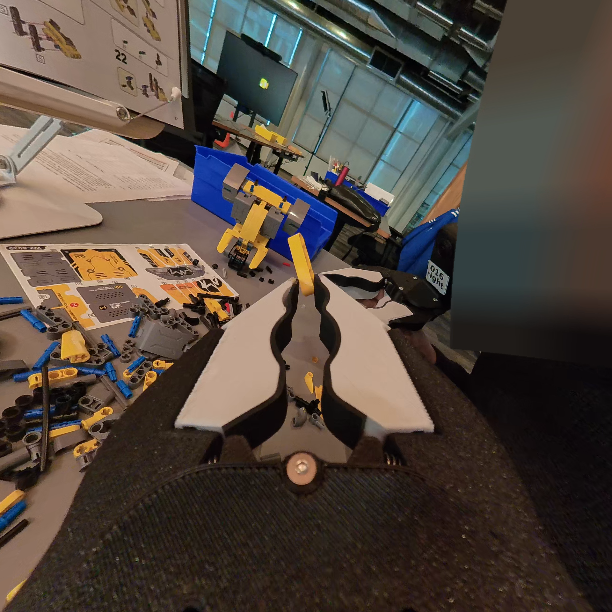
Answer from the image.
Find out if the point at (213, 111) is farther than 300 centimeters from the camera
No.
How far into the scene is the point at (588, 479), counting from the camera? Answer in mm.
About 164 millimeters.
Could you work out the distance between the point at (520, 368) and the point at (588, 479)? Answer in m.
About 0.089 meters.
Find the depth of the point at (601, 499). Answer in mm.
About 155 millimeters.
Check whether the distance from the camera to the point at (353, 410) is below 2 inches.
No.
